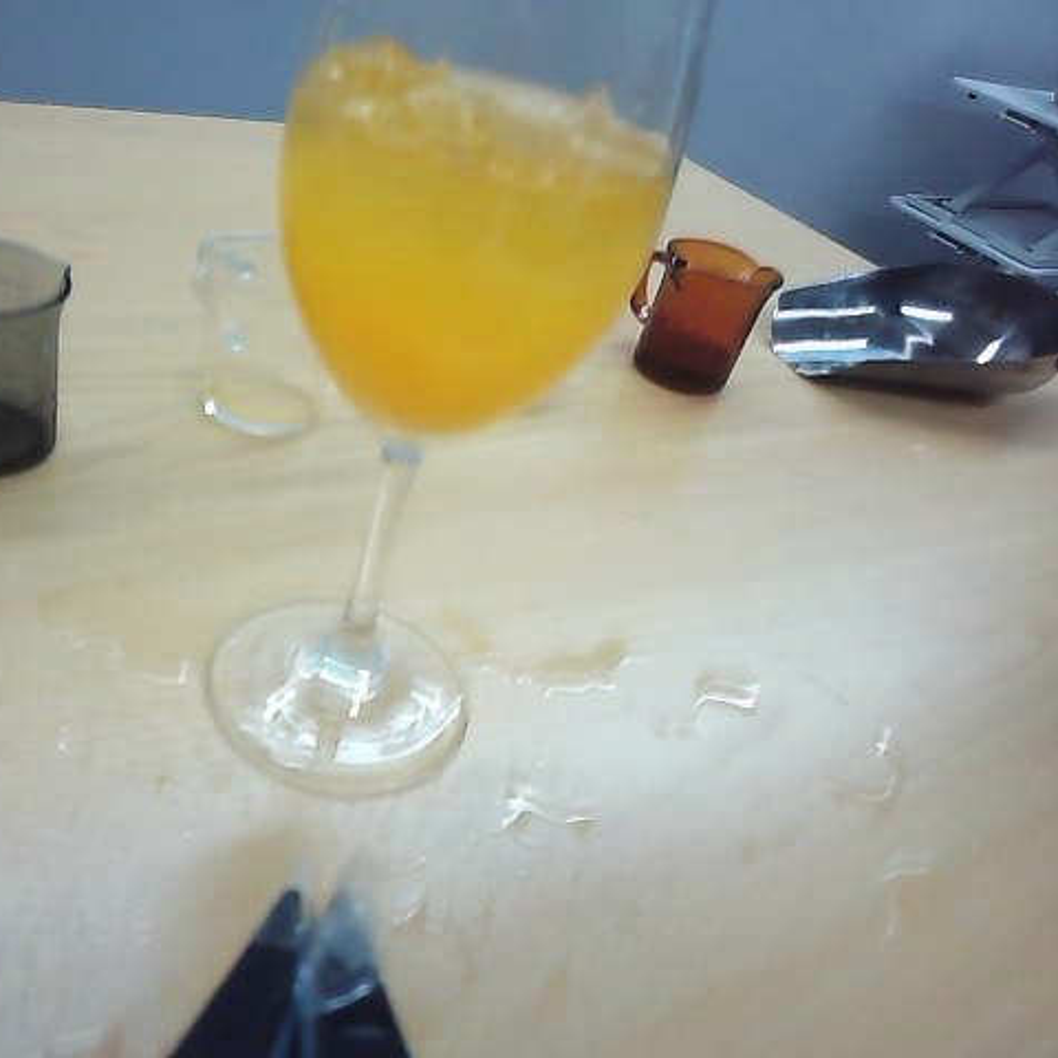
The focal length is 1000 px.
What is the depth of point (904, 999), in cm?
24.8
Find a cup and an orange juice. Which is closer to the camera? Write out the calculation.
Cup: pixel (710, 296), depth ~ 48.0 cm
Orange juice: pixel (470, 214), depth ~ 17.1 cm
Comparison: 17.1 < 48.0
Closer: orange juice
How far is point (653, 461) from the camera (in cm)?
44.4
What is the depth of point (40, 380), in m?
0.327
